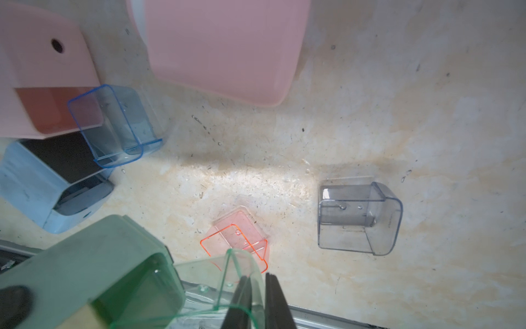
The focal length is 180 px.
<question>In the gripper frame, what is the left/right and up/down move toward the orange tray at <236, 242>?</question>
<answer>left 0.03 m, down 0.08 m</answer>
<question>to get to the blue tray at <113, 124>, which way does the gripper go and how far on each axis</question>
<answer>left 0.14 m, up 0.05 m, forward 0.12 m</answer>
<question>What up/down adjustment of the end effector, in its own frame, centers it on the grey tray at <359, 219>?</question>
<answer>down 0.03 m</answer>
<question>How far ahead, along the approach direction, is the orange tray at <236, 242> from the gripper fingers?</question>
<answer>~0.10 m</answer>
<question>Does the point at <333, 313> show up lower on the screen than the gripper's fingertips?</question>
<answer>yes</answer>
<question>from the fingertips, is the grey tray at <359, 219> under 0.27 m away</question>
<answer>yes</answer>
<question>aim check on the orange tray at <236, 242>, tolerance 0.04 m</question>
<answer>no</answer>
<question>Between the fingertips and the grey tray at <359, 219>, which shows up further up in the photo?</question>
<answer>the grey tray at <359, 219></answer>
